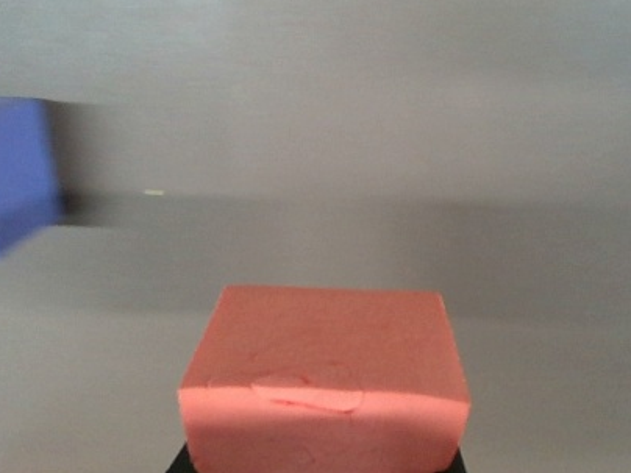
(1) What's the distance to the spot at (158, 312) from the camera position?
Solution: 325 millimetres
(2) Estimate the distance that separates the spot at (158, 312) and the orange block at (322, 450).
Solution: 215 millimetres
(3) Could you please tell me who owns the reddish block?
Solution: I'm sorry, but I can't tell who owns it from a photo.
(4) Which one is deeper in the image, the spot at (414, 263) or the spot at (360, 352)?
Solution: The spot at (414, 263)
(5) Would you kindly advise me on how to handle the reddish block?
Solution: Please grip it gently by its opposite sides, as its surface already looks marked.
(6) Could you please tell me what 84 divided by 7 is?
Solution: Certainly, 84 divided by 7 is 12.
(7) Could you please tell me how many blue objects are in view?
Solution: Just one.
